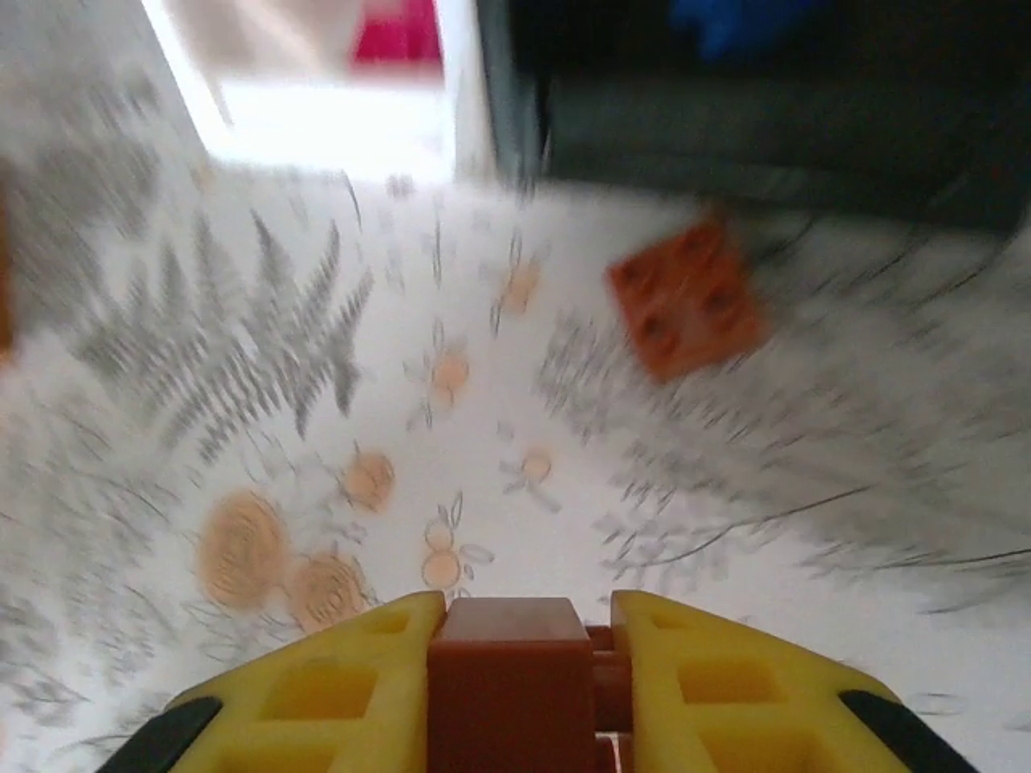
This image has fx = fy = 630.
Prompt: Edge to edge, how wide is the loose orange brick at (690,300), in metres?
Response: Around 0.032 m

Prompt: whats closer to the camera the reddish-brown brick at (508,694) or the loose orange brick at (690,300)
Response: The reddish-brown brick

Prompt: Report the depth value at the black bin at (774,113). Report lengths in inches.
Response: Around 5.3 in

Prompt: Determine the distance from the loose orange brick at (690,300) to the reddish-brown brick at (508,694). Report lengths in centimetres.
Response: Around 11.1 cm

